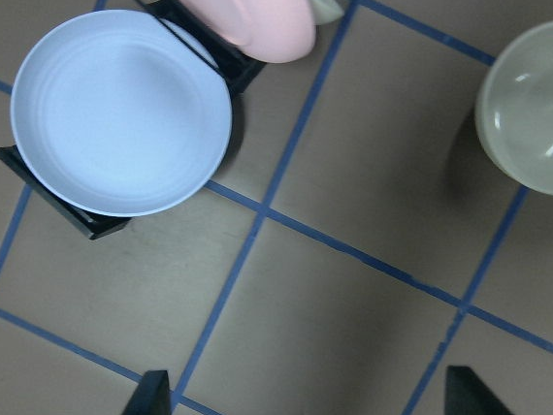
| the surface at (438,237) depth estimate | 49.0 centimetres. |
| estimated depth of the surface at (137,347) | 50.9 centimetres. |
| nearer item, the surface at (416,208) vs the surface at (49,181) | The surface at (49,181). |
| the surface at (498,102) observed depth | 46.4 centimetres. |
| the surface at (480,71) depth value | 47.3 centimetres. |
